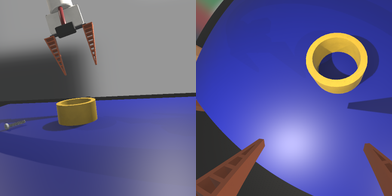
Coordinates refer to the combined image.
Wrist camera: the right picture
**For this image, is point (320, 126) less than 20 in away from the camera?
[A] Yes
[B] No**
A

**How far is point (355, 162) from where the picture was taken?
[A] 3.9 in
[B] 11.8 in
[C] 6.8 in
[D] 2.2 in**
C

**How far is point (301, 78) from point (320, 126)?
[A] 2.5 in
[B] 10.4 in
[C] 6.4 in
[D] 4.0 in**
D

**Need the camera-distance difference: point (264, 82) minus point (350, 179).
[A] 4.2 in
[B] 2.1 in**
A

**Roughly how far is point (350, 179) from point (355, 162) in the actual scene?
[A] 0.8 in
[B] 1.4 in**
B

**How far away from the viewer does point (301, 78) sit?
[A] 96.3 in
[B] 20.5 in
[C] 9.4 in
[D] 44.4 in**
C

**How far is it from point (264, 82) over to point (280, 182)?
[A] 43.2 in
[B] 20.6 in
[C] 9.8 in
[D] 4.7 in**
A

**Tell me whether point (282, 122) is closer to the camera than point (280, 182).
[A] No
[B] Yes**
B

